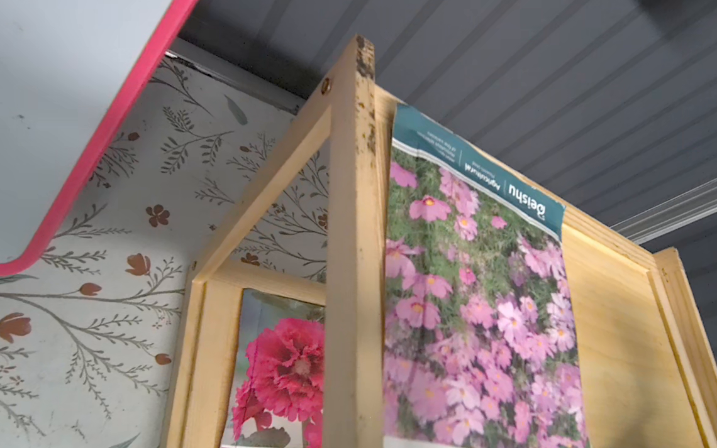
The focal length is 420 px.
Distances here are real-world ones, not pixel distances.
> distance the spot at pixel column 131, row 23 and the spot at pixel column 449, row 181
approximately 13.7 centimeters
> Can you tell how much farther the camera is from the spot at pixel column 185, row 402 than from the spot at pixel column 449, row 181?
approximately 10.7 centimeters
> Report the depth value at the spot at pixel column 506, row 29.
approximately 42.5 centimeters
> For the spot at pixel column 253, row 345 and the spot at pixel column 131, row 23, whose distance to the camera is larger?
the spot at pixel column 253, row 345
